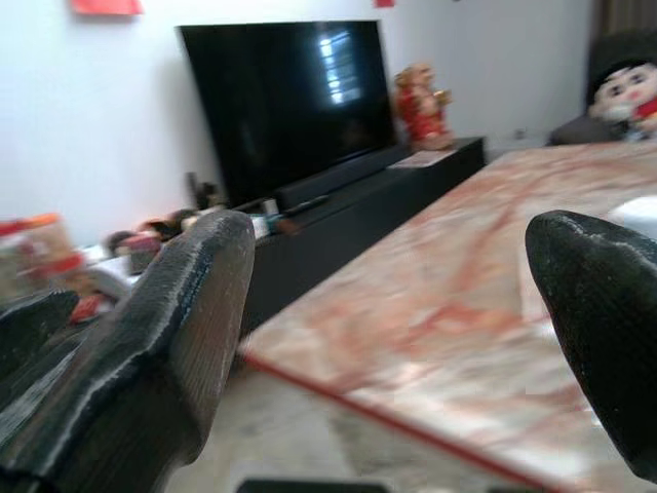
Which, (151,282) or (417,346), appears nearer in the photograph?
(151,282)

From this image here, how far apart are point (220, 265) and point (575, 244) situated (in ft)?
0.22

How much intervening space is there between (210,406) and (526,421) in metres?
0.24

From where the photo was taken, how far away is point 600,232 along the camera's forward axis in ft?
0.26

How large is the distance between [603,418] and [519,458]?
18.4 centimetres

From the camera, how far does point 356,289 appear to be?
0.48 meters

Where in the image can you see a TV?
(293,98)

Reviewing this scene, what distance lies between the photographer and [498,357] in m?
0.31

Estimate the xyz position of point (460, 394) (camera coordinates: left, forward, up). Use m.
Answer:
(-0.091, 0.283, -0.105)

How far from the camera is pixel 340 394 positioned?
1.029 feet

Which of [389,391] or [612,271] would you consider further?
[389,391]

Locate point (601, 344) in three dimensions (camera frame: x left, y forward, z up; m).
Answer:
(-0.048, 0.072, -0.018)

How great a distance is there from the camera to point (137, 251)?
103.2 centimetres

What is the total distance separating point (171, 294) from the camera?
2.40 inches

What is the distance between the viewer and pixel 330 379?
0.33 m

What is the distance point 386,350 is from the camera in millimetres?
351

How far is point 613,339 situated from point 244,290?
0.07m

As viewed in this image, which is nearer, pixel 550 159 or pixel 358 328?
pixel 358 328
